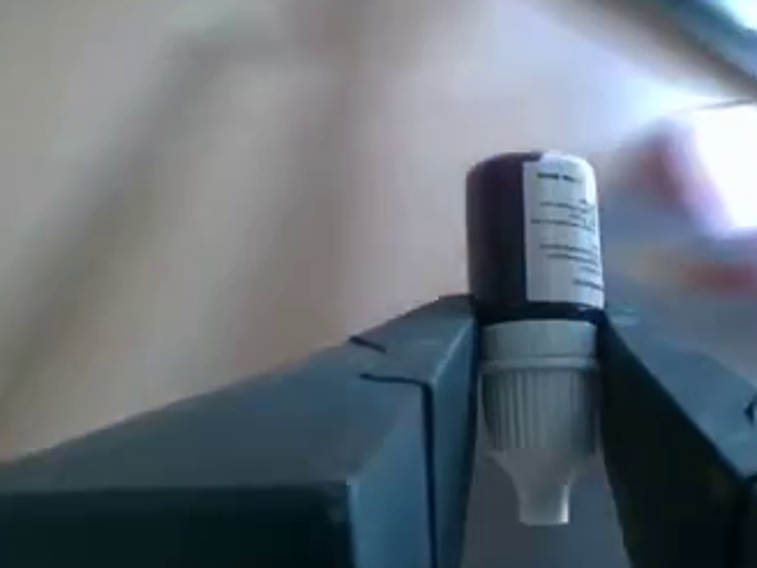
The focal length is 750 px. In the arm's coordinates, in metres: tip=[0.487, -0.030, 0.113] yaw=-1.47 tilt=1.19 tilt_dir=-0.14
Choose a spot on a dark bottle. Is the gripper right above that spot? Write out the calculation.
Dark bottle: pixel (536, 255)
Where the gripper would land: (542, 324)
Error right in the picture ≈ -0.009 m
Error up in the picture ≈ 0.001 m
Picture right, in the arm's axes = (cos(yaw), sin(yaw)) = (cos(-1.47), sin(-1.47)) = (0.101, -0.995)
Picture up, in the arm's axes = (-sin(yaw), cos(yaw)) = (0.995, 0.101)
Move = error right × picture right + error up × picture up = -0.009 × (0.101, -0.995) + 0.001 × (0.995, 0.101) = (0.000, 0.009) m
Target = tip + move = (0.487, -0.030) + (0.000, 0.009) = (0.487, -0.021) m
Length of the move = √(0.000² + 0.009²) = 0.009 m
Lined up (within 0.02 m)? 0.009 < 0.02, so yes
